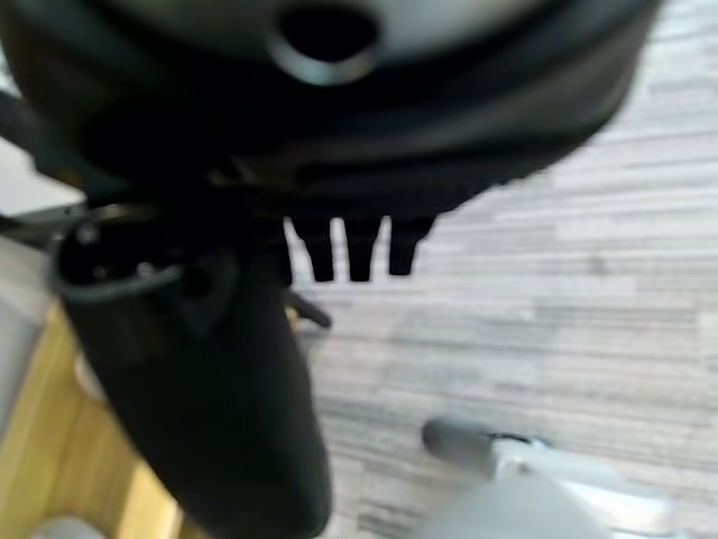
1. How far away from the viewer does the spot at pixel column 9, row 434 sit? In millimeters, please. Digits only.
424
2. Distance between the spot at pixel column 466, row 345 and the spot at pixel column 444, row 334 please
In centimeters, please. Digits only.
4.0
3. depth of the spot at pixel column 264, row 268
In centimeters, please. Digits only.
8.6
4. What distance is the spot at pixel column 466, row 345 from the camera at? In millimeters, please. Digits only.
572
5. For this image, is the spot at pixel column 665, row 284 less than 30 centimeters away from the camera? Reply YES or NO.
NO
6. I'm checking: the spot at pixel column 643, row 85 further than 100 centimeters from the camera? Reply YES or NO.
NO
